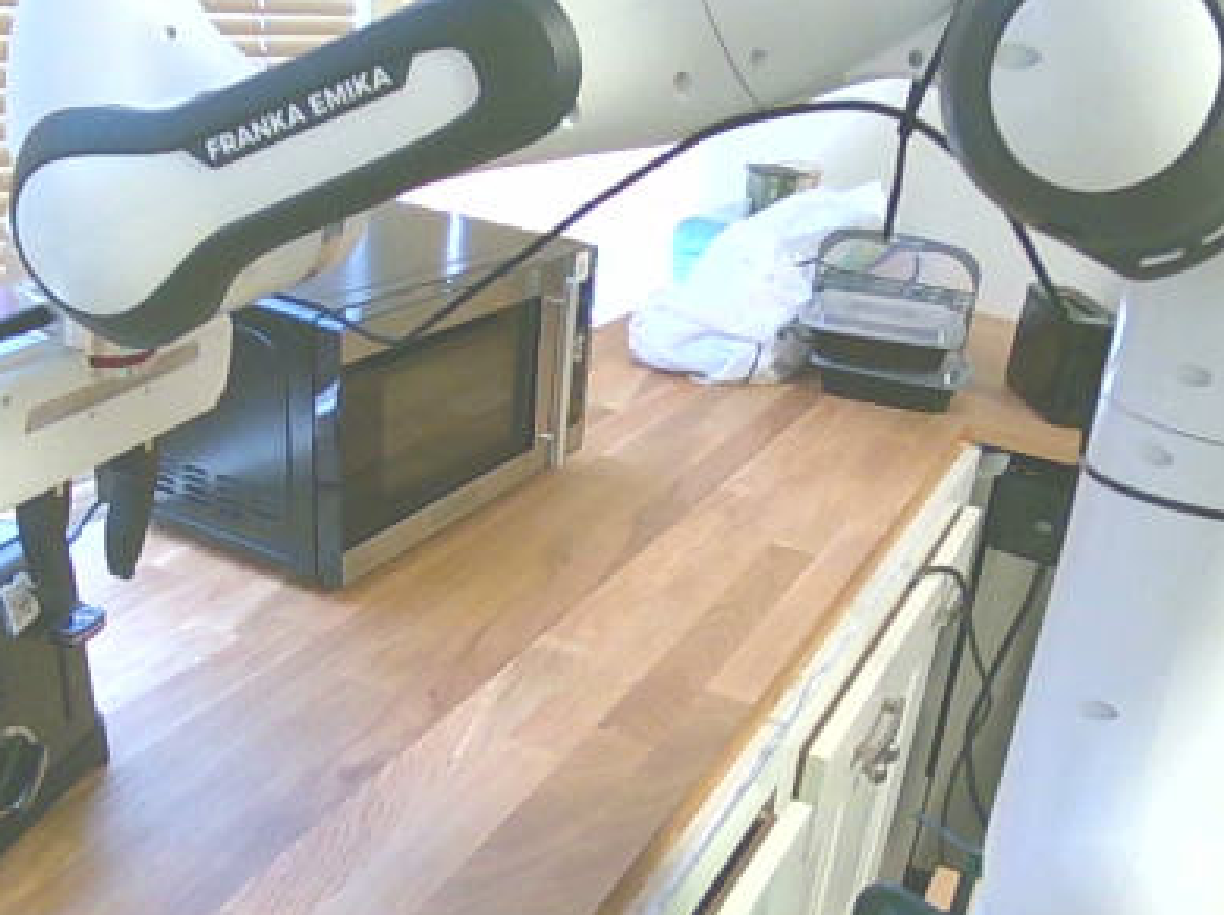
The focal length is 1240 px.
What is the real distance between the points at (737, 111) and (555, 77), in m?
0.081
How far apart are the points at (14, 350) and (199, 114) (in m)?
0.207
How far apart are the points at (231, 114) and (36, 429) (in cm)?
24.2
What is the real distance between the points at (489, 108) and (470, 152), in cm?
1.9
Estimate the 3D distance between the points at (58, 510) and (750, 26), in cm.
46.1
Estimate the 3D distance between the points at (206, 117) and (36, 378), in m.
0.209
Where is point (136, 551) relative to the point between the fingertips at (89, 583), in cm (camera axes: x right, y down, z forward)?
2.2, -1.9, 1.7
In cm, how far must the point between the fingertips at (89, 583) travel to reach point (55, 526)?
7.7
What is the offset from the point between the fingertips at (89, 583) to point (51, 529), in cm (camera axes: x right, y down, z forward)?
1.1, -3.1, -7.0
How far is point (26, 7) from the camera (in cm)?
57.0
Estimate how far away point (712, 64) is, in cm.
47.5
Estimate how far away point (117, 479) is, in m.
0.752
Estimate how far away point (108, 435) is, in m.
0.690
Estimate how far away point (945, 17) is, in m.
0.466
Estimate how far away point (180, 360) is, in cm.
73.3
